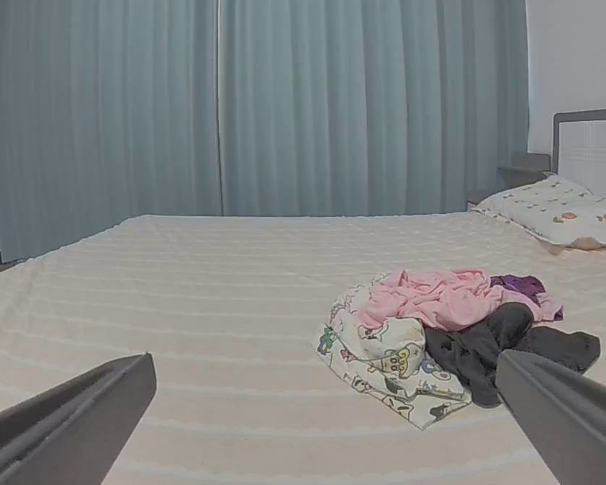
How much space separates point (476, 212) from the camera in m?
1.553

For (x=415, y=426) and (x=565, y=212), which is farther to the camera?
(x=565, y=212)

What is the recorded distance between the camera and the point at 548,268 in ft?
2.856

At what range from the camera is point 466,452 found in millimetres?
381

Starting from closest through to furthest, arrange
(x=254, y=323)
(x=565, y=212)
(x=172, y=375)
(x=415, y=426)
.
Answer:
1. (x=415, y=426)
2. (x=172, y=375)
3. (x=254, y=323)
4. (x=565, y=212)

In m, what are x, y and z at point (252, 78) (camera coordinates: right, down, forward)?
(-0.268, -0.840, 1.804)

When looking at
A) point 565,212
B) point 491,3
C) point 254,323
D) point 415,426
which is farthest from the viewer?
point 491,3

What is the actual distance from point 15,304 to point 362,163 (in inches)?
63.39

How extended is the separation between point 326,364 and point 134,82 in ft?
6.251

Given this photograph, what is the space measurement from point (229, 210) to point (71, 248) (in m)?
0.946

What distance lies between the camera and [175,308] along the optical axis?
2.529 feet

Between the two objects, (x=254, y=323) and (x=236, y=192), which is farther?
(x=236, y=192)

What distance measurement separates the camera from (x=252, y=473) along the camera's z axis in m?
0.376

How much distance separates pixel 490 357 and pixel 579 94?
1479mm

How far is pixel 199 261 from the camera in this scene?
106.3 cm

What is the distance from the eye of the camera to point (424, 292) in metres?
0.615

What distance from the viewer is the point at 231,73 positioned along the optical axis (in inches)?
70.91

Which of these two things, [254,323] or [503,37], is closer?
[254,323]

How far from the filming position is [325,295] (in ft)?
2.717

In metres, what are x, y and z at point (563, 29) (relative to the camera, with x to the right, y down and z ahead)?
(1.219, -0.943, 1.311)

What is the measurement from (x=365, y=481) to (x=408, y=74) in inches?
72.71

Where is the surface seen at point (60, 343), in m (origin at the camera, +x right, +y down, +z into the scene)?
(-0.425, 0.190, 0.599)

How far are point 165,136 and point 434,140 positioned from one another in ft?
4.754
